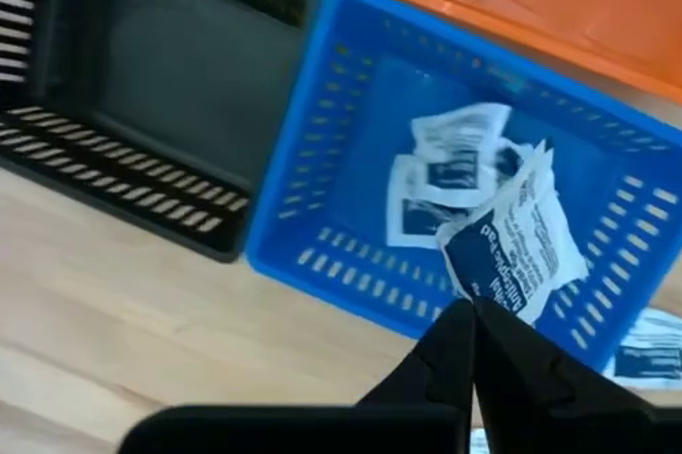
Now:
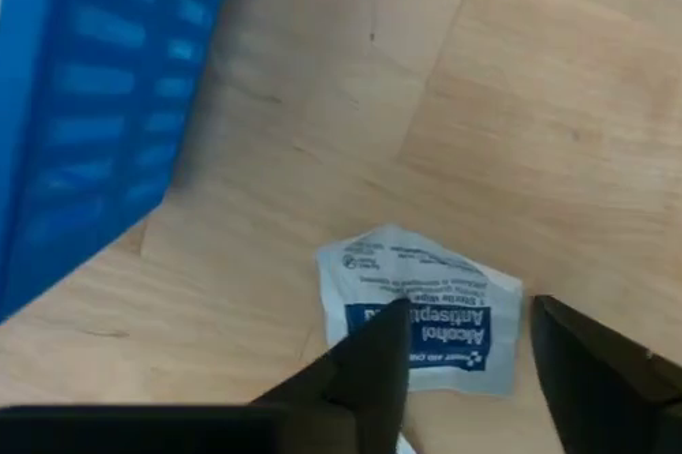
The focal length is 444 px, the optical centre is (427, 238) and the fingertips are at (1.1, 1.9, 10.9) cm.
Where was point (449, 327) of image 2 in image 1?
[665, 358]
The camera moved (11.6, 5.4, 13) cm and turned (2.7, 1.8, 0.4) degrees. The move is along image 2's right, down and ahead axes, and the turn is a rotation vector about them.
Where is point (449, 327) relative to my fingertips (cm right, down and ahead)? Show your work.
In image 1: (665, 358)
Lens distortion: small
Corrected for the turn = (665, 358) rotated by (-2.7, -1.8, -0.4) degrees = (651, 377)
Parallax in x = 651 - 449 = 202 px
Pixels from centre = 651 - 427 = 224 px
Depth = (focal length * move right - pixels from centre * move ahead) / parallax = (444 * 11.6 - 224 * 13) / 202 = (5150.4 - 2912) / 202 = 2238.4 / 202 = 11.1 cm
Right of the camera = (x - centre x) * depth / focal length = (449 - 427) * 11.1 / 444 = 0.5 cm
Down from the camera = (y - centre y) * depth / focal length = (327 - 238) * 11.1 / 444 = 2.2 cm
Offset = (right, down, depth) - fingertips = (0.5, 2.2, 11.1) - (1.1, 1.9, 10.9) = (-0.6, 0.3, 0.2) cm
Is that point where the fingertips would close? yes
